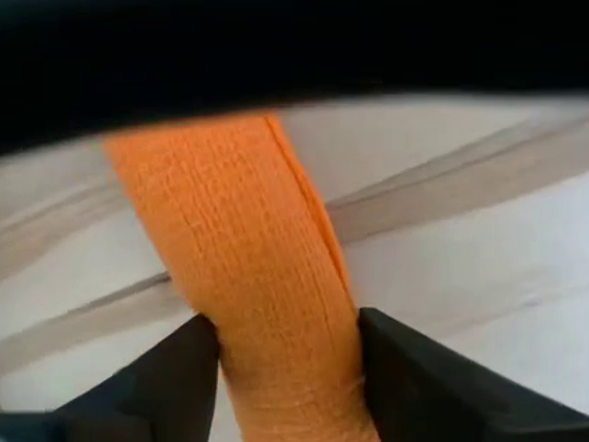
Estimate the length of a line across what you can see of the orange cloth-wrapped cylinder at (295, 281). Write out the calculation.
True size ≈ 3.2 cm
Edges: (211, 322), (342, 259)
Apparent size = √((342 − 211)² + (322 − 259)²) = 145 px
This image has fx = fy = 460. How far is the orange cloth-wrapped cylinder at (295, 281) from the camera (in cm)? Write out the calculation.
Distance from the camera = focal length × true size ÷ apparent size = 460 × 3.2 ÷ 145 = 10.2 cm
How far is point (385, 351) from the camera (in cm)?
8.7
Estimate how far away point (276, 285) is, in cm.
9.4
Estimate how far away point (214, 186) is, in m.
0.093
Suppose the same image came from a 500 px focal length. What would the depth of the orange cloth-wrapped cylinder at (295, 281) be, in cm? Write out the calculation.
Distance from the camera = focal length × true size ÷ apparent size = 500 × 3.2 ÷ 145 = 11.0 cm
